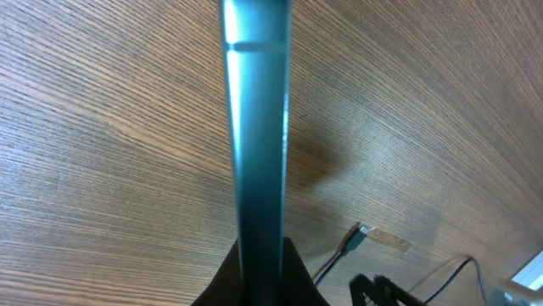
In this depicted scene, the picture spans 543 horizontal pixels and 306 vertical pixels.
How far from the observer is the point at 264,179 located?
5.4cm

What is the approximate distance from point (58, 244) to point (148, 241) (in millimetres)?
58

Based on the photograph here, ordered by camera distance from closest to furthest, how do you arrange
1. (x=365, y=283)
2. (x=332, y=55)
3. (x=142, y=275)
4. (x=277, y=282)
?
(x=277, y=282) → (x=332, y=55) → (x=142, y=275) → (x=365, y=283)

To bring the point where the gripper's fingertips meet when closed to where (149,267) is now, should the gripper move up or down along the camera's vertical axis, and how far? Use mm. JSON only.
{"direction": "down", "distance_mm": 60}

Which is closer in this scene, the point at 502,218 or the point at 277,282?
the point at 277,282

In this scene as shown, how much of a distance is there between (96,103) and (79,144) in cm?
2.9

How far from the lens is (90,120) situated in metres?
0.16

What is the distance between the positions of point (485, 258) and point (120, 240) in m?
0.52

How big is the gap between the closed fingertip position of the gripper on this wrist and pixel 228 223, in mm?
143

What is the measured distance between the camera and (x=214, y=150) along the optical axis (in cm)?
19.7

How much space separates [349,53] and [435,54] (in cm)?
8.3

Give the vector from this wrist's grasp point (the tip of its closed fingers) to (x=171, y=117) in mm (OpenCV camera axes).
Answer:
(-64, -57, 82)

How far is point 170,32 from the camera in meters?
0.16

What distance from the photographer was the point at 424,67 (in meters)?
0.23

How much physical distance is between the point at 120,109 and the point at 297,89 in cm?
11.6

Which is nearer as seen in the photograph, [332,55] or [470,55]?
[332,55]

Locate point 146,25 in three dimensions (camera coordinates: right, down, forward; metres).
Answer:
(-0.069, -0.071, 0.150)

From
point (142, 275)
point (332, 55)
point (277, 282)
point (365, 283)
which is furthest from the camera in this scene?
point (365, 283)

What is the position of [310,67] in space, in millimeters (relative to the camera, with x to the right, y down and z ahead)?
(27, -61, 193)

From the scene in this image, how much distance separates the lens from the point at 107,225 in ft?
0.64

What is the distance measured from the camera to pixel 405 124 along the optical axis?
0.808 feet

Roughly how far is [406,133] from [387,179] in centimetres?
4.9

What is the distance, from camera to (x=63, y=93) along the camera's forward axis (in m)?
0.15

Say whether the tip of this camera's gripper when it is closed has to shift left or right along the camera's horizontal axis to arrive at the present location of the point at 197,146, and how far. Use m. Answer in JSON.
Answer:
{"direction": "left", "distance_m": 0.051}

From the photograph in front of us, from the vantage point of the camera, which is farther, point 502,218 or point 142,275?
point 502,218

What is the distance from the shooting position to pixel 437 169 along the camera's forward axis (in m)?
0.29

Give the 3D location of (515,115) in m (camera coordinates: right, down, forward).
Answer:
(0.261, -0.042, 0.292)
